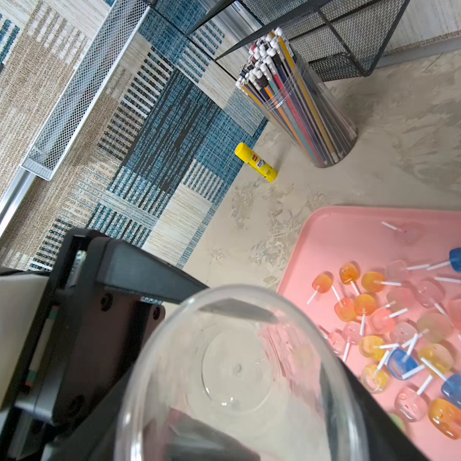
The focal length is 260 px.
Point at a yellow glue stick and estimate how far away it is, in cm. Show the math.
Location: (245, 154)
Endpoints: (237, 146), (275, 178)
Size in pixels = sqrt((275 - 237)**2 + (178 - 146)**2) = 50 px
Real size ~ 10.0 cm
Distance = focal length * real size / size in pixels = 260 * 10.0 / 50 = 52.0 cm
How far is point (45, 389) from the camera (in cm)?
10.1
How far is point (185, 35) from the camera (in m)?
0.60
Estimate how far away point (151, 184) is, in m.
0.67
